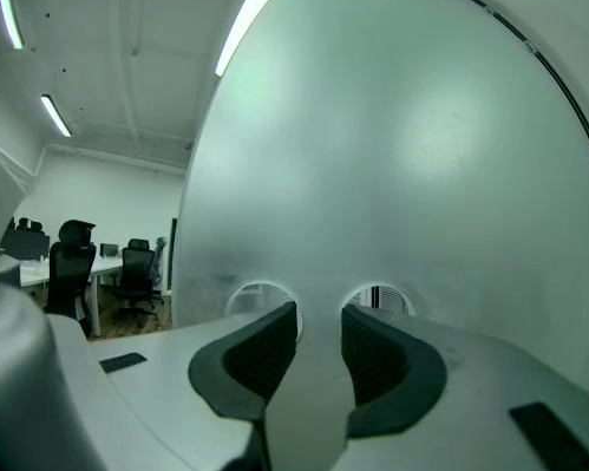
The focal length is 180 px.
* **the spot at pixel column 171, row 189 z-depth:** 3.84 meters
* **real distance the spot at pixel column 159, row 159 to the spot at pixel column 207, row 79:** 2.36 meters
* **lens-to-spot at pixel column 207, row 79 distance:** 2.07 meters
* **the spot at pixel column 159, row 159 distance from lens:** 3.48 meters
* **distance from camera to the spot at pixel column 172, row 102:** 2.41 meters
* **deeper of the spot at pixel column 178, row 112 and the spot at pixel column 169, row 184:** The spot at pixel column 169, row 184
